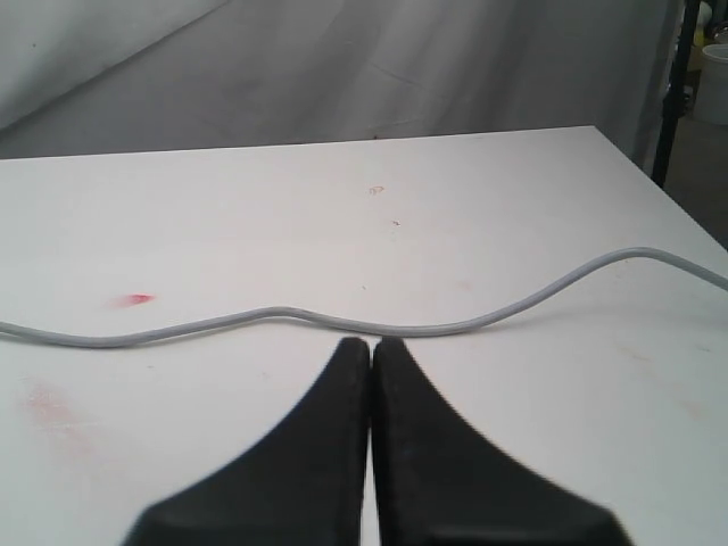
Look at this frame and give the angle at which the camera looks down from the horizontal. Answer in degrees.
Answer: 36
